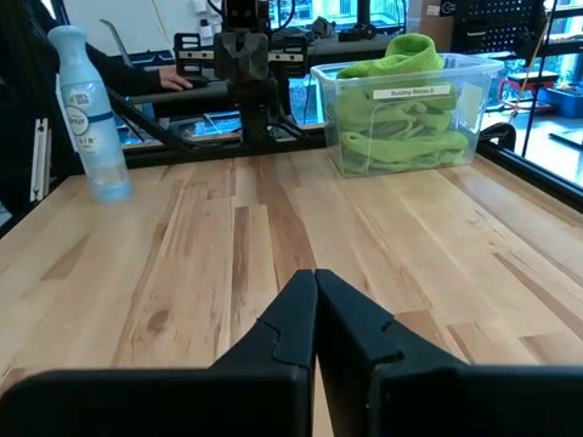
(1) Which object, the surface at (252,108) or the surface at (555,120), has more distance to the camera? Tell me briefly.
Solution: It would be the surface at (555,120).
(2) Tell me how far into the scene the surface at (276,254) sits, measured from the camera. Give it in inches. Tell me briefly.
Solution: About 17.3 inches from the camera.
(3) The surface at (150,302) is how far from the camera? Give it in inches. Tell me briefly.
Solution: 14.8 inches.
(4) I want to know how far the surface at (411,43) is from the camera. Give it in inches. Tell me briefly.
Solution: The depth is 22.1 inches.
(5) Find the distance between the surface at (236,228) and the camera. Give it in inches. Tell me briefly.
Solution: Somewhere near 19.6 inches.
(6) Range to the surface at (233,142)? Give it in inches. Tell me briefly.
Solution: Depth: 31.1 inches.
